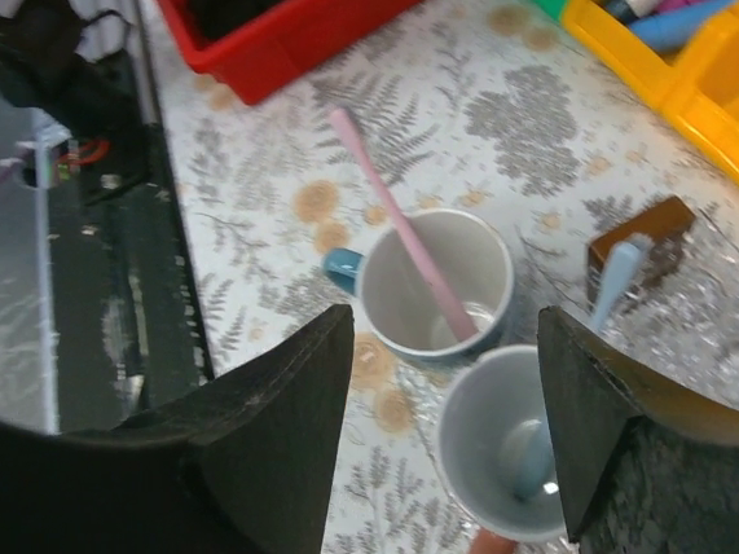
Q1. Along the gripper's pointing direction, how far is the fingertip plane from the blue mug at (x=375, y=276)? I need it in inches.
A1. The blue mug at (x=375, y=276): 4.0 in.

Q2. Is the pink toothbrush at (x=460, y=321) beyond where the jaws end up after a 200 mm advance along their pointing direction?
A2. No.

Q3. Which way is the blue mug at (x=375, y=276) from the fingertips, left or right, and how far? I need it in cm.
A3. Maybe 3.8 cm to the left.

